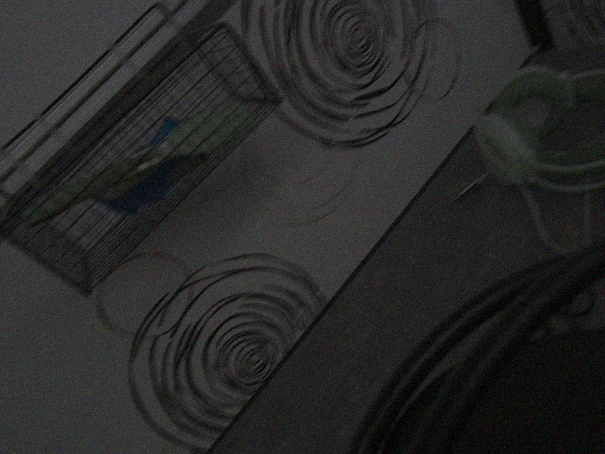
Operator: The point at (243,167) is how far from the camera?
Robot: 69.8 centimetres
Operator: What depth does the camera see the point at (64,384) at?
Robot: 66.2 centimetres
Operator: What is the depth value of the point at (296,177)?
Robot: 72.9 centimetres
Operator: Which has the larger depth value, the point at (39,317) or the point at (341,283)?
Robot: The point at (341,283)
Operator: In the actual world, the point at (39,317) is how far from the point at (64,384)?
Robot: 9.4 centimetres
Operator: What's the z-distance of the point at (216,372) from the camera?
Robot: 73.7 centimetres
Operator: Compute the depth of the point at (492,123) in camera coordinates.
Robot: 57.8 centimetres
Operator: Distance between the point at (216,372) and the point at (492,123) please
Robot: 54.2 centimetres
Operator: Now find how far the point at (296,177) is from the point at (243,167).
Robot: 8.3 centimetres
